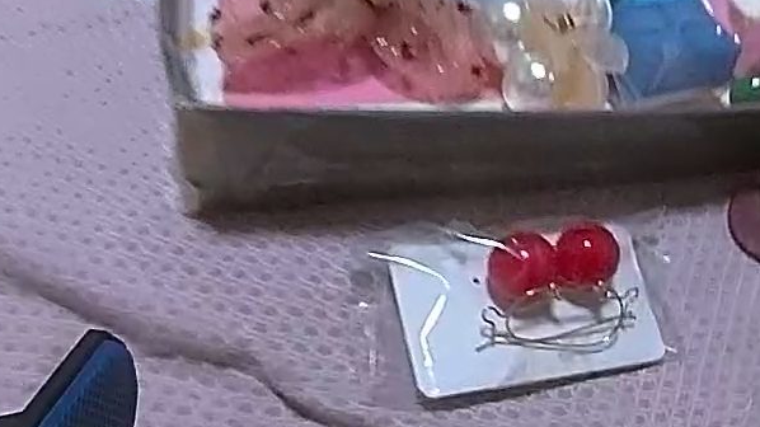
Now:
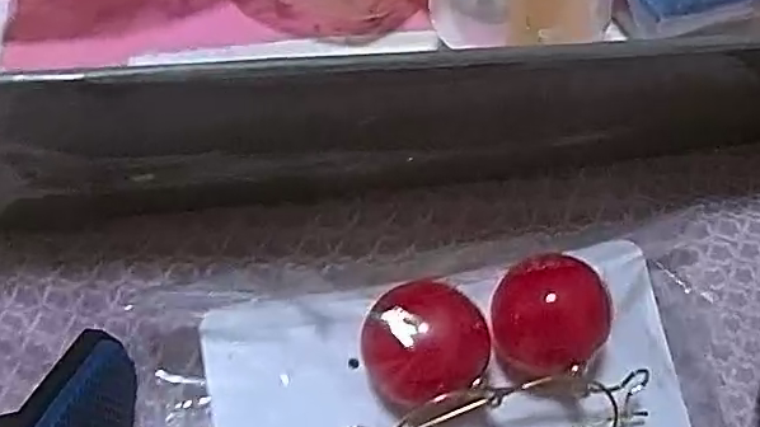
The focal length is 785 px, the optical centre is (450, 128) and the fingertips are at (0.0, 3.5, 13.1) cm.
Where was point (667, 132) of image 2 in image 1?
[645, 164]
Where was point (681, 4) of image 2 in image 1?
[651, 89]
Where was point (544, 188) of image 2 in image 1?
[568, 196]
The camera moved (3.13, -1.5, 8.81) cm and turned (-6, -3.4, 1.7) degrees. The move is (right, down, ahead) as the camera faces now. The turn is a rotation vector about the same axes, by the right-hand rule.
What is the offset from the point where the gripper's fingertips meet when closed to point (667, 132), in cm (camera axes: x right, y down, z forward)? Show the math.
Match in image 1: (645, 164)
Lens distortion: small
With the camera's turn undone = (645, 164) rotated by (6, 3.4, -1.7) degrees = (695, 75)
Disparity in y = 75 - 132 = -57 px
Pixels from centre = 75 - 128 = -53 px
Depth = (focal length × move down - pixels from centre × move ahead) / disparity = (785 × (-1.5) - (-53) × 8.81) / (-57) = (-1177.5 - (-466.93)) / (-57) = -710.57 / (-57) = 12.5 cm
Right of the camera = (x - centre x) × depth / focal length = (667 - 450) × 12.5 / 785 = 3.5 cm
Down from the camera = (y - centre y) × depth / focal length = (132 - 128) × 12.5 / 785 = 0.1 cm
Offset = (right, down, depth) - fingertips = (3.5, 0.1, 12.5) - (0.0, 3.5, 13.1) = (3.5, -3.4, -0.6) cm
Between the fingers? no
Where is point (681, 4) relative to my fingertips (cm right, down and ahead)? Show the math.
Match in image 1: (651, 89)
Lens distortion: too large to triangulate
Estimated depth ≈ 13.7 cm
Right of the camera ≈ 4.2 cm
Down from the camera ≈ -2.3 cm
Offset = (right, down, depth) - fingertips = (4.2, -2.3, 13.7) - (0.0, 3.5, 13.1) = (4.2, -5.8, 0.6) cm
Between the fingers? no
